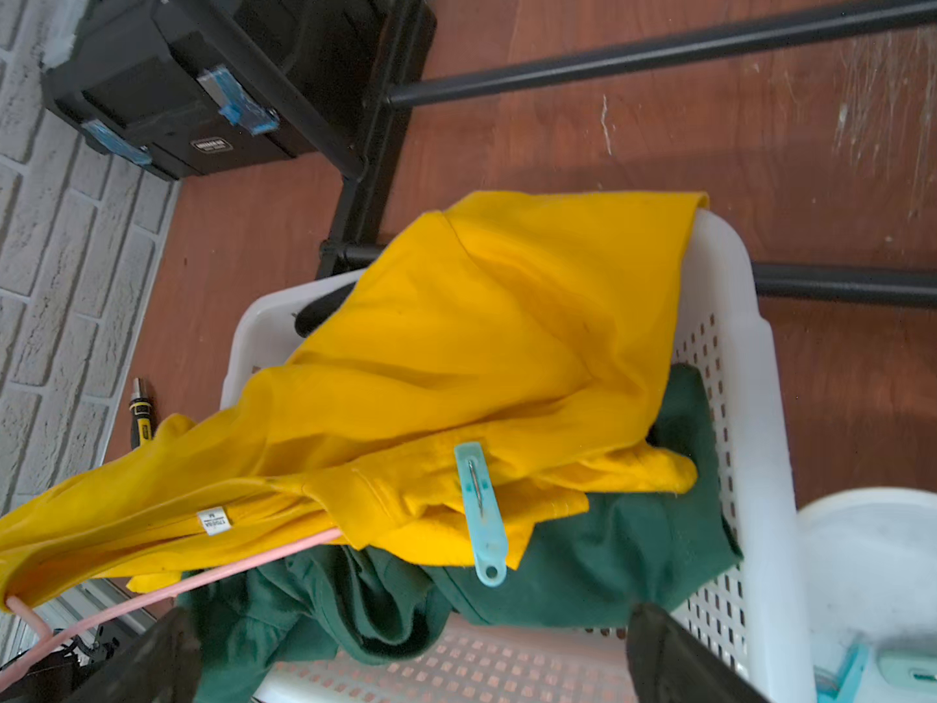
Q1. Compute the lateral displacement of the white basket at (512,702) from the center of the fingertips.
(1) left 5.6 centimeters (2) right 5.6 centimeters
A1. (2)

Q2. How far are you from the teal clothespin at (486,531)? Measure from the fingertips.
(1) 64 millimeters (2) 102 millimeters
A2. (2)

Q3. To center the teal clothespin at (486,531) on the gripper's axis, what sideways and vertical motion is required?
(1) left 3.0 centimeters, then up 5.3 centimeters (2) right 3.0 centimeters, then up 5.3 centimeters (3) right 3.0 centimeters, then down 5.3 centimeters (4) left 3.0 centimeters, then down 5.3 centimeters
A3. (3)

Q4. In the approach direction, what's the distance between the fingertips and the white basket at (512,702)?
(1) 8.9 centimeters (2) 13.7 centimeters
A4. (1)

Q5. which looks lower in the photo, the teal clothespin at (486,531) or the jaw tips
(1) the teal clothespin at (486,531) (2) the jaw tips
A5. (2)

